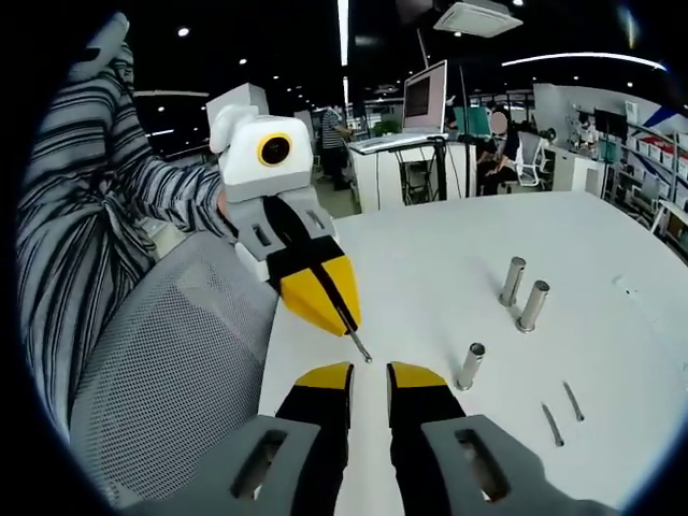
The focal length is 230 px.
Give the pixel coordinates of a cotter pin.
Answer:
[360, 346]

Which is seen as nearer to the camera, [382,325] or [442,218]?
[382,325]

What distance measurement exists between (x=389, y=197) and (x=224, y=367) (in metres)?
2.032

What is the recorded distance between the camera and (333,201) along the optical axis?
120.05 inches

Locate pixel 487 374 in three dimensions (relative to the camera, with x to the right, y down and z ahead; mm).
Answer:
(129, 112, 181)

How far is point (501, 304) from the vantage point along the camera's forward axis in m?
0.252

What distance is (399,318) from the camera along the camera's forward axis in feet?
0.886

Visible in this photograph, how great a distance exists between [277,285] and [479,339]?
21.7cm

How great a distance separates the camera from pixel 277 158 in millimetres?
148

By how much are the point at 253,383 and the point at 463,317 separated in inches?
10.83

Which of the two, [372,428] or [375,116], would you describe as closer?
[372,428]

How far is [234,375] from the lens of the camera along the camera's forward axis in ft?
0.726

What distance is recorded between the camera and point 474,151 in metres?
1.757

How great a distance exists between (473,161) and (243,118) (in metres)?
2.205

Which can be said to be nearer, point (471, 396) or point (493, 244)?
point (471, 396)

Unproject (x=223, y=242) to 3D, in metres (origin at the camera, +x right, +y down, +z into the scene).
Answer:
(-0.215, -0.033, 0.315)

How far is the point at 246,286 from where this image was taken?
0.314m

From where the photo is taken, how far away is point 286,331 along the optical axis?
0.920 feet
